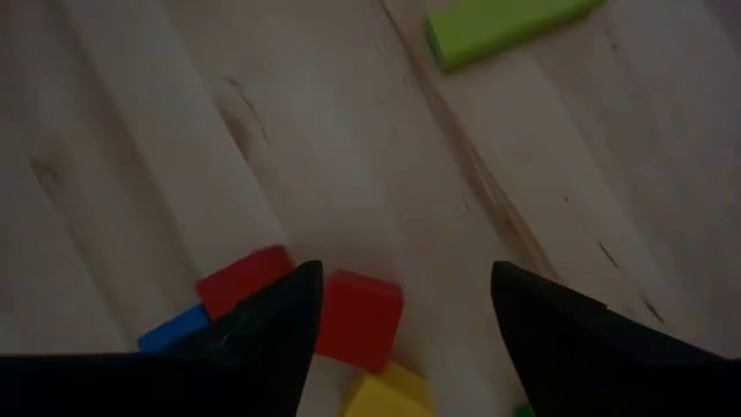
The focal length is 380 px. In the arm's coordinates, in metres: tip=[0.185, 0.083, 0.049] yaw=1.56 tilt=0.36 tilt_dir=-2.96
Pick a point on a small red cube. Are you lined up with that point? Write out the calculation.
Small red cube: at (361, 321)
Where the gripper would land: (407, 251)
Gap right in the picture ≈ -0.017 m
Gap up in the picture ≈ -0.023 m
Picture right, in the arm's axes = (cos(yaw), sin(yaw)) = (cos(1.56), sin(1.56)) = (0.011, 1.000)
Picture up, in the arm's axes = (-sin(yaw), cos(yaw)) = (-1.000, 0.011)
Move = gap right × picture right + gap up × picture up = -0.017 × (0.011, 1.000) + (-0.023) × (-1.000, 0.011) = (0.023, -0.017) m
Goal = tip + move = (0.185, 0.083) + (0.023, -0.017) = (0.208, 0.066) m
Length of the move = √(0.023² + (-0.017)²) = 0.029 m
Lined up (within 0.02 m)? 0.029 ≥ 0.02, so no
